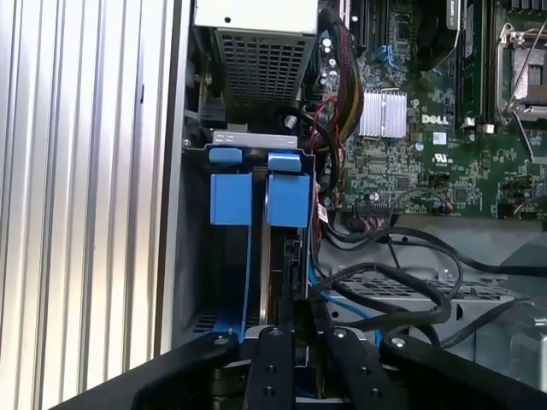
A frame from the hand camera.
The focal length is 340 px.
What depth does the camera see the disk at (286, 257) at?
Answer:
Roughly 6.9 inches.
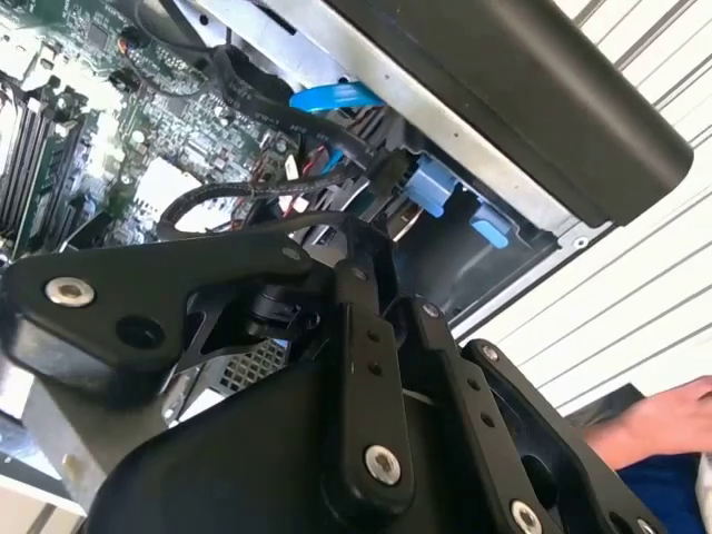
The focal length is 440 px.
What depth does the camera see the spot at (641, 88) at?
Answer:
Roughly 10.6 inches.
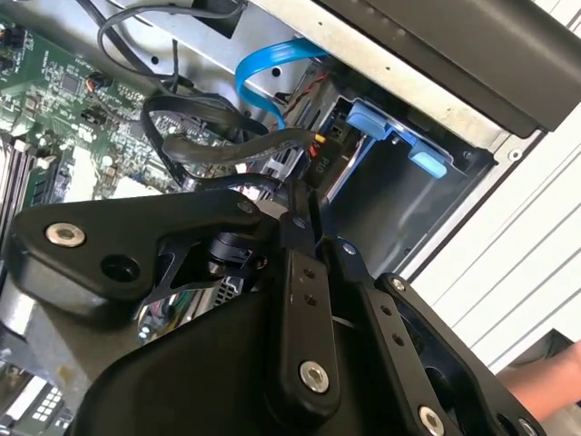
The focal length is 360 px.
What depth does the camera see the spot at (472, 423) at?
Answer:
Roughly 3.2 inches.
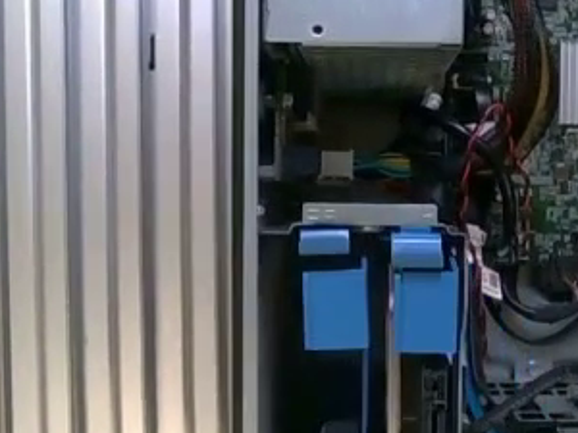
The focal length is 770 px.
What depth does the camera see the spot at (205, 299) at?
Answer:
Roughly 16.0 inches.
